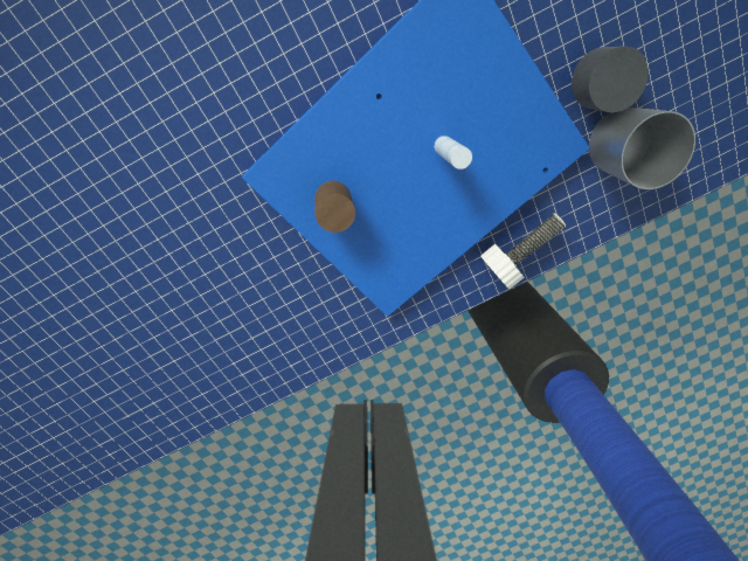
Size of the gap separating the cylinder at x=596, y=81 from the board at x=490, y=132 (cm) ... 1.5
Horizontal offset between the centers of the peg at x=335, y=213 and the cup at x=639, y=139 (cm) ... 24.5
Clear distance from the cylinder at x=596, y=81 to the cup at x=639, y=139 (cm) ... 0.5
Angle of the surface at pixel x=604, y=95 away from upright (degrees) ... 90
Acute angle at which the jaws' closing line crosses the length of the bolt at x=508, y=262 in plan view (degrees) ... 41
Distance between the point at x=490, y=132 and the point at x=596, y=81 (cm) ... 8.3
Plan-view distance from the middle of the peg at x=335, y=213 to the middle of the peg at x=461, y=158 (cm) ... 9.6
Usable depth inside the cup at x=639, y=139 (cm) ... 4.7
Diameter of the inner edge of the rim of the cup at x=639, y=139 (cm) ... 5.5
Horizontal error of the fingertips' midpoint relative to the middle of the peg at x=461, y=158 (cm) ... 9.0
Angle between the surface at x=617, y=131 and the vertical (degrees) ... 2
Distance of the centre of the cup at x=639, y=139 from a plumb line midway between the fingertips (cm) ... 24.4
